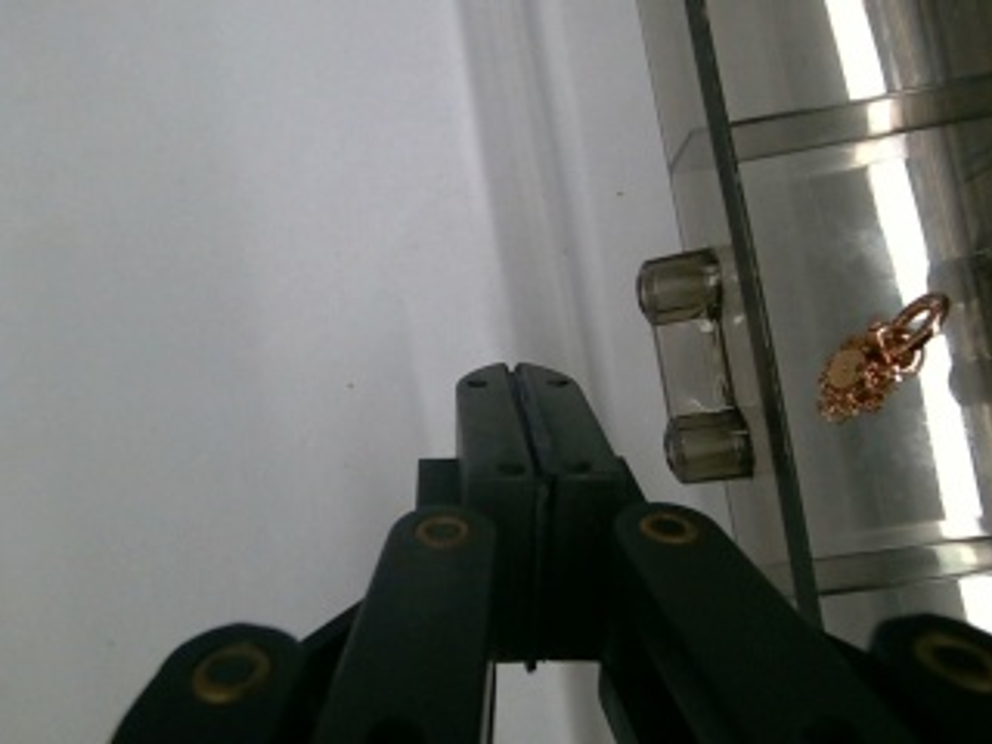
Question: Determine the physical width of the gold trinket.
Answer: 13 mm

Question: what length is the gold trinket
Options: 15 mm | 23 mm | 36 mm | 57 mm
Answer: 36 mm

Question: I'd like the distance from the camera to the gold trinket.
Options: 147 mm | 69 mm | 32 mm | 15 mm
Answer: 147 mm

